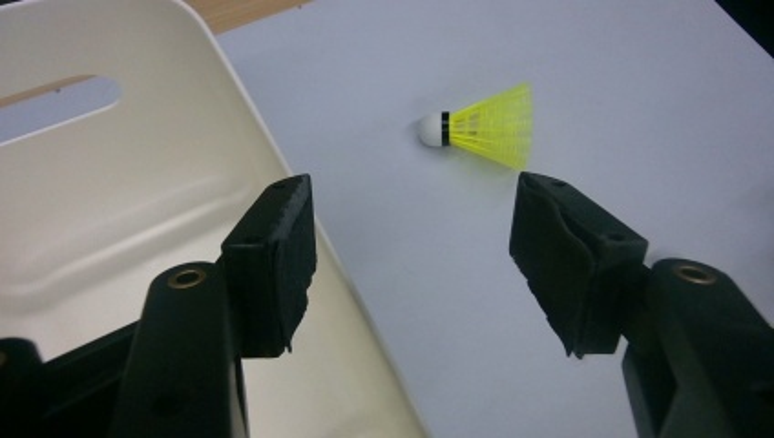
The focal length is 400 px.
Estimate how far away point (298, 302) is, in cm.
8.9
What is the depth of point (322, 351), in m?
0.255
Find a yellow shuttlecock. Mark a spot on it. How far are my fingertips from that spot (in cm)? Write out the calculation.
Where the fingertips would meet: pixel (404, 202), depth ≈ 10.8 cm
Yellow shuttlecock: pixel (488, 128), depth ≈ 28.5 cm
Forward = object depth - fingertip depth = 28.5 - 10.8 = 17.7 cm
Right of the fingertips ≈ 6.8 cm
Down from the fingertips ≈ -6.1 cm
Straight-line distance = sqrt(forward^2 + right^2 + down^2) = sqrt(17.7^2 + 6.8^2 + (-6.1)^2) = 19.9 cm
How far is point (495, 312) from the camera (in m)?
0.283
